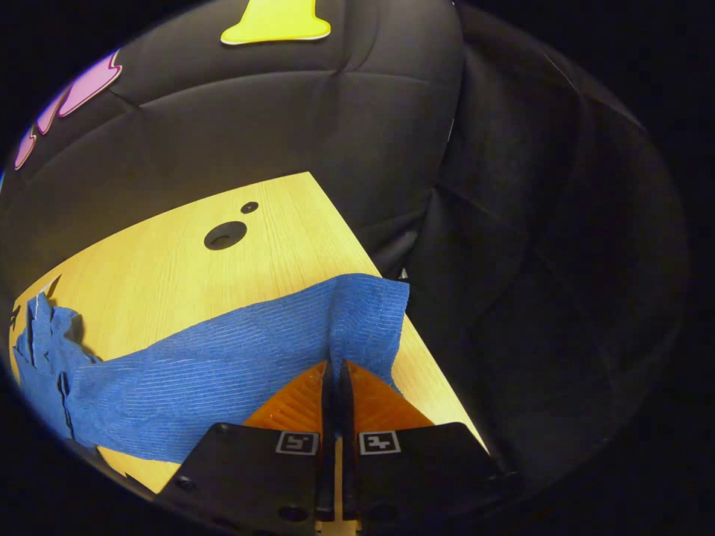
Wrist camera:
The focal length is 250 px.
Prompt: Taking 10 inches as the threshold, is point (383, 217) beyond it from the camera? Return a boolean.
Response: True

Prompt: Give the depth of point (289, 226) relative to the camera. Answer in inches. Number only.
Response: 9.2

Prompt: Depth to point (523, 206), please. Answer in inches. Number only.
Response: 13.1

